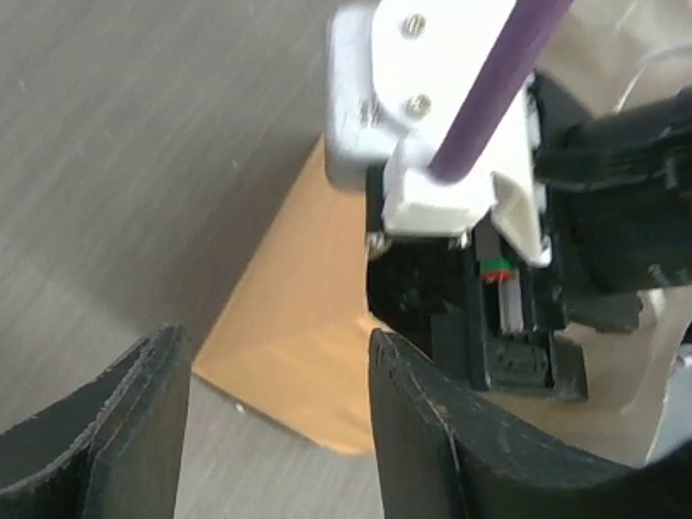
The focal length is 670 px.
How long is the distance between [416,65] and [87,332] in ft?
1.098

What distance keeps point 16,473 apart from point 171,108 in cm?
43.4

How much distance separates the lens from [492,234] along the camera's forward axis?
0.188 metres

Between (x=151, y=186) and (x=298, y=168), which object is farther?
(x=298, y=168)

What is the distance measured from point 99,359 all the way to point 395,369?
0.349 m

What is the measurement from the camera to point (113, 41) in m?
0.460

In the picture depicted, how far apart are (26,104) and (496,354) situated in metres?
0.367

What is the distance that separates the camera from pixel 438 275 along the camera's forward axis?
21.9 centimetres

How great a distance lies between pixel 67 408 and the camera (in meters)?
0.092

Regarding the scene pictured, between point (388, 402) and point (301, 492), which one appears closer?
point (388, 402)

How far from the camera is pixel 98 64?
0.452m

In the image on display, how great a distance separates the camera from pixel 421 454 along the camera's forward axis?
0.092 meters

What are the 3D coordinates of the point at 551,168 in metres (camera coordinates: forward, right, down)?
(0.195, 0.058, -0.026)

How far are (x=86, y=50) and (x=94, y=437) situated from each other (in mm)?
430

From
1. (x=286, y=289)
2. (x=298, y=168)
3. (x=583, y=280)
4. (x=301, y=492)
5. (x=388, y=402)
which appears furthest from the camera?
(x=298, y=168)

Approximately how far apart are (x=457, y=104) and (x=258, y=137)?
1.201 feet

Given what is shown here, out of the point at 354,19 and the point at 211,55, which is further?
the point at 211,55

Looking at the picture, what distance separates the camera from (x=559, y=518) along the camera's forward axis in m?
0.048

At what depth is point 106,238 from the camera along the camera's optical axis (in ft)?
1.426

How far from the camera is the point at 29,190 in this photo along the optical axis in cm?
41.7

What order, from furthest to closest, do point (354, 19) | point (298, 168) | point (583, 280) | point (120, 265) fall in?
point (298, 168)
point (120, 265)
point (583, 280)
point (354, 19)

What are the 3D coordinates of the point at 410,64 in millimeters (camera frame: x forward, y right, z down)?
(152, 14, -44)

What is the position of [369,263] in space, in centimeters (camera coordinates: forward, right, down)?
(23.8, 0.8, 0.2)
